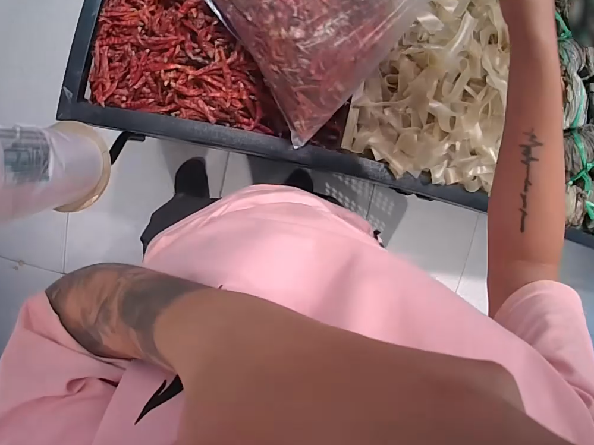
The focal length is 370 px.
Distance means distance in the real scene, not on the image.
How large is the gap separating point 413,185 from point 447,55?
0.211m

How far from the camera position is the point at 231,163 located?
4.441 feet

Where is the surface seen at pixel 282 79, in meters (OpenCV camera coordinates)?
(-0.013, -0.168, 0.406)

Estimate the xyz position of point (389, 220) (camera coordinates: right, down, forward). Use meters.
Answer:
(0.402, -0.008, 1.549)

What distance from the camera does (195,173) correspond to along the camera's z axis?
1362 millimetres

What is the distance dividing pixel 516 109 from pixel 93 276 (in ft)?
1.219

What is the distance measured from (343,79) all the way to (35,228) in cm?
142.2

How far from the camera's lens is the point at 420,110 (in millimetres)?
495

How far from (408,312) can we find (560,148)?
22.0 cm

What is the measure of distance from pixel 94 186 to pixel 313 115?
0.277 metres

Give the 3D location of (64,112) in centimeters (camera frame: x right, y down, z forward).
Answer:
(-32.6, -16.1, 42.5)

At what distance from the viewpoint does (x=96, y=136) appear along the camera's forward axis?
1.176ft

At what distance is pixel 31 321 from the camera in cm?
20.5

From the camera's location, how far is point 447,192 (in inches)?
23.12

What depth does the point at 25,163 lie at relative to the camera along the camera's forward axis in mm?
196

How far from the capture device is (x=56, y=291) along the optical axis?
208mm

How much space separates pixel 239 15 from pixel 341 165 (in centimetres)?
25.7

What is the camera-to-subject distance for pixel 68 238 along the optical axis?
1.279 metres
